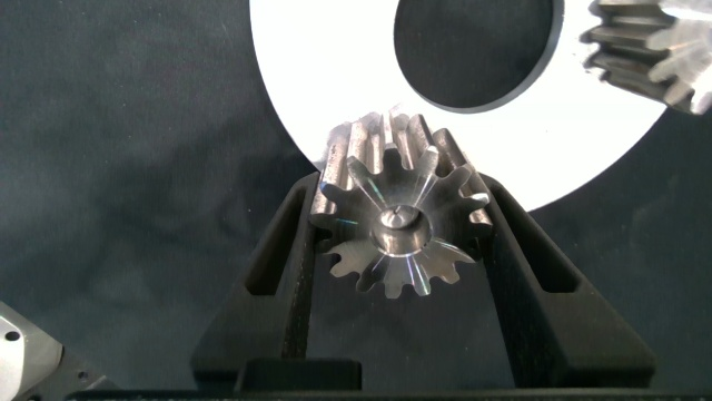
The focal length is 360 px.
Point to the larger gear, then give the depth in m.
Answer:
(399, 230), 0.109 m

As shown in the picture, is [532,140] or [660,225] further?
[660,225]

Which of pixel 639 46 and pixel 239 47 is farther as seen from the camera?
pixel 239 47

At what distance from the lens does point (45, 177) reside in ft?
0.483

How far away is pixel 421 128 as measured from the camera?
10.4cm

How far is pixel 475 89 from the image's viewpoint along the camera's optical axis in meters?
0.122

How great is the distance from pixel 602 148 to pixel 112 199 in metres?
0.192

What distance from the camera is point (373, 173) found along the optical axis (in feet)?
0.309

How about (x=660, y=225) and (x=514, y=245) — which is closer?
(x=514, y=245)

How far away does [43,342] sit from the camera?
26.5 centimetres

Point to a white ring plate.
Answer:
[334,101]

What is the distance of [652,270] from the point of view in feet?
0.517

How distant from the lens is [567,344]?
0.066 meters

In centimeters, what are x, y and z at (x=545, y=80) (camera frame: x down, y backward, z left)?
(-3.9, -11.6, -5.9)

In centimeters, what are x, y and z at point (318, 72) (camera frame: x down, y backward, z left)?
(-4.1, -11.6, 1.4)

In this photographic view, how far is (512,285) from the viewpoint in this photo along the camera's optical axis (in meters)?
0.086

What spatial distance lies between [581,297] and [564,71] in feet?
0.248

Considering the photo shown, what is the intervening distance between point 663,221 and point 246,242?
0.572ft

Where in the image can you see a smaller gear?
(651, 50)

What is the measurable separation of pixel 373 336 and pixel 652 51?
0.157 meters
